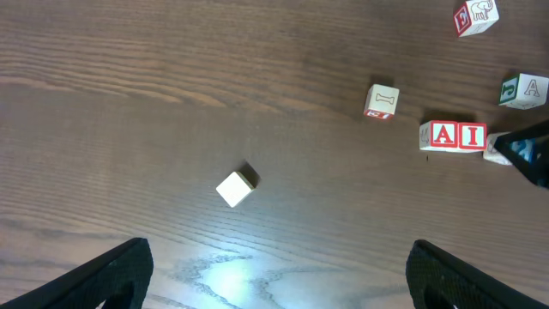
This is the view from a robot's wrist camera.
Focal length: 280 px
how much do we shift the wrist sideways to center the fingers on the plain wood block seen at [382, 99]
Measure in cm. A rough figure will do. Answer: right: 12 centimetres
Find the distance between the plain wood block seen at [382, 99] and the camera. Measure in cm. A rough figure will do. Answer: 31 centimetres
